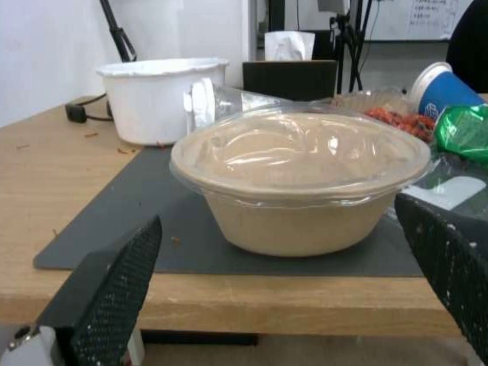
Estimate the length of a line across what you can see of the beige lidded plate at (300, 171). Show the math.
Real size ≈ 12.8 cm
Edge pixels: (298, 110), (304, 256)
Apparent size = √((304 − 298)² + (256 − 110)²) = 146 px
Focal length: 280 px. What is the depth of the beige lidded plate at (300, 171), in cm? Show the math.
Depth = focal length × real size ÷ apparent size = 280 × 12.8 ÷ 146 = 24.5 cm
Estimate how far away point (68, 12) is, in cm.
74.1
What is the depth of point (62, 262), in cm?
23.9
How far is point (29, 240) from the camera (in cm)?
26.9
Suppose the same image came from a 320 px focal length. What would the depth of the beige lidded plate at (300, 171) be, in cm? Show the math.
Depth = focal length × real size ÷ apparent size = 320 × 12.8 ÷ 146 = 28.1 cm
